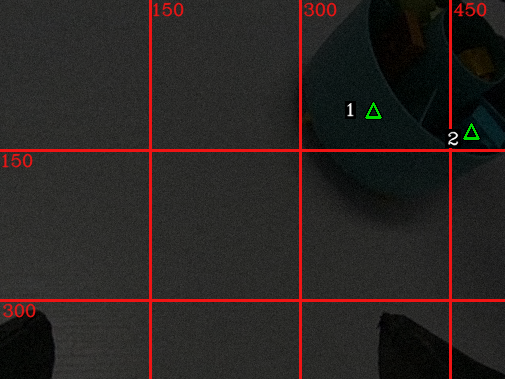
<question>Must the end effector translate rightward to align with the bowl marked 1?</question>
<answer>yes</answer>
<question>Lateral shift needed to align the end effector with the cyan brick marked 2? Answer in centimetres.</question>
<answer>17.3 right</answer>
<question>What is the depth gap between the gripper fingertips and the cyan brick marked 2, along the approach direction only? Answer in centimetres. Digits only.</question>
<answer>27.1</answer>
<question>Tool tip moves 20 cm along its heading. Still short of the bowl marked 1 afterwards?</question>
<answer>yes</answer>
